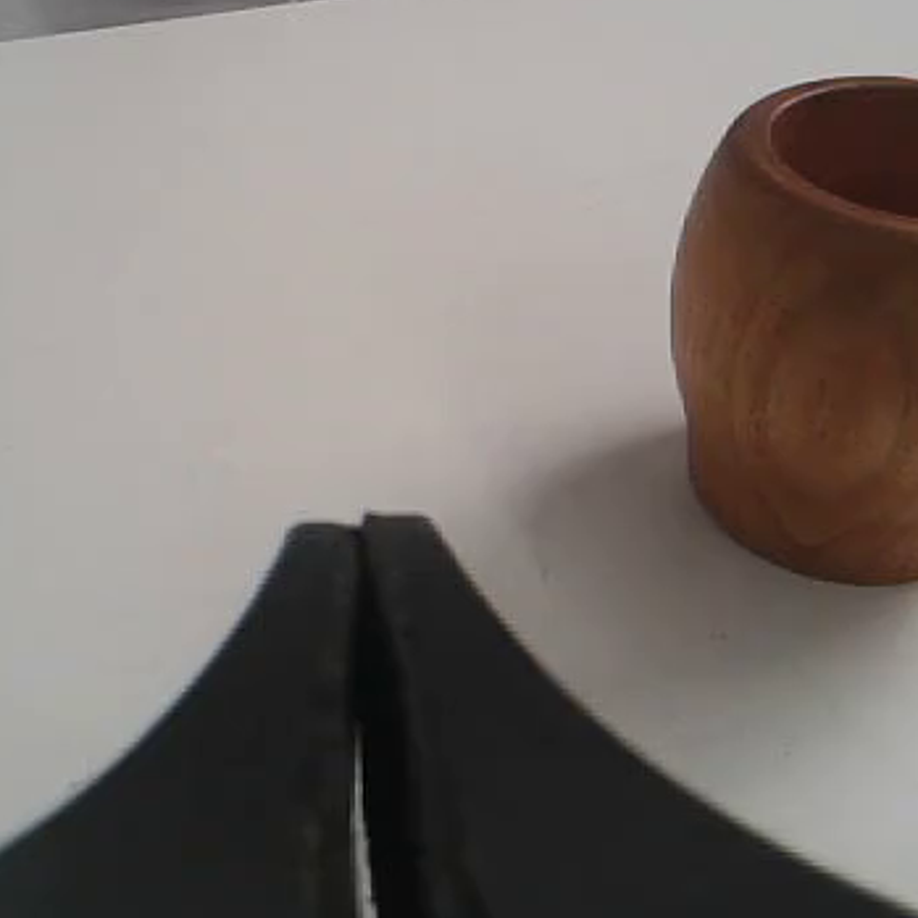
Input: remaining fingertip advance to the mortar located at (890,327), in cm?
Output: Something like 15.6 centimeters.
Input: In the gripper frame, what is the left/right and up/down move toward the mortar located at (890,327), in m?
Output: It's 0.113 meters to the right and 0.026 meters down in the gripper's frame.
